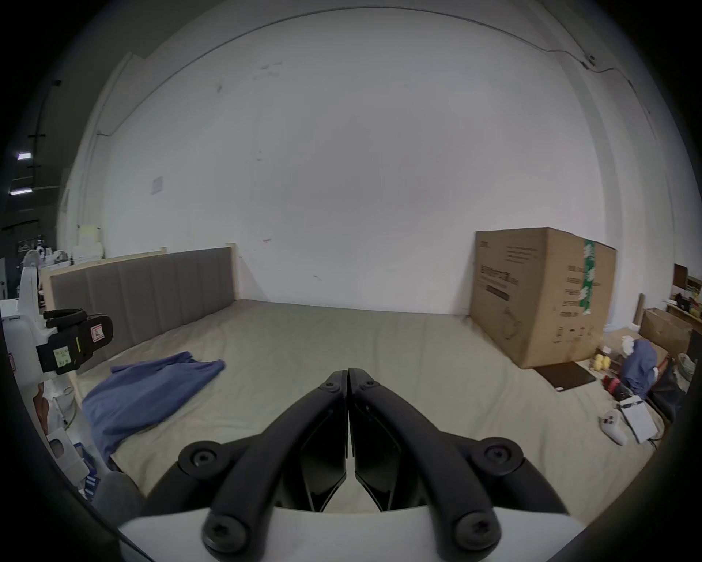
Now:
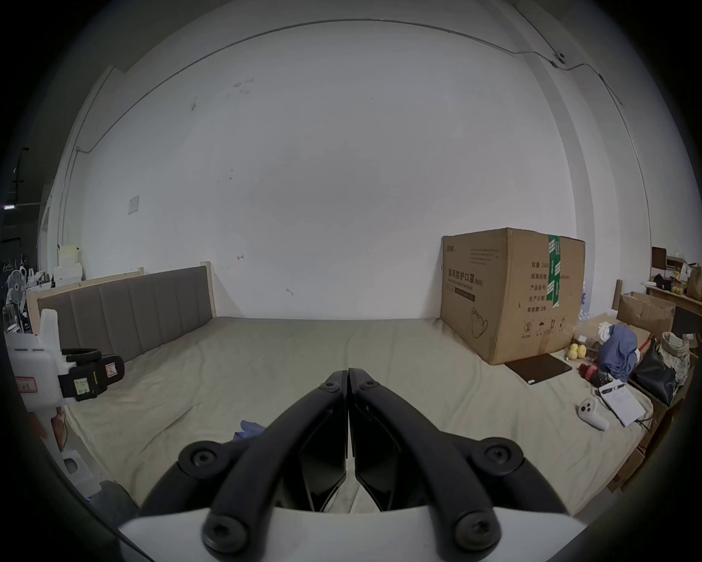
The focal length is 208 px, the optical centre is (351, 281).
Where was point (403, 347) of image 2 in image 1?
[433, 342]
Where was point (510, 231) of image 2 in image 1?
[550, 230]
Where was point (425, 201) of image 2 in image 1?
[461, 193]
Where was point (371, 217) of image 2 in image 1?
[406, 207]
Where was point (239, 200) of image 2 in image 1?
[268, 182]
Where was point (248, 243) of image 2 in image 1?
[276, 226]
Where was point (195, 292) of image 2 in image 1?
[219, 273]
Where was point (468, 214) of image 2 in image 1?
[503, 211]
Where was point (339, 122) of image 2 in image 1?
[374, 107]
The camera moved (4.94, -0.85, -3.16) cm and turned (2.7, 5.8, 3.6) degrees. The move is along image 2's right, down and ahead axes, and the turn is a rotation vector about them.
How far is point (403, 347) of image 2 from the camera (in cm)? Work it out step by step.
Match in image 1: (433, 342)
Lens distortion: too large to triangulate
Estimated depth ≈ 82.8 cm
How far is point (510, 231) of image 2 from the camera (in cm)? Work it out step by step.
Match in image 1: (550, 230)
Lens distortion: too large to triangulate
Estimated depth ≈ 54.2 cm
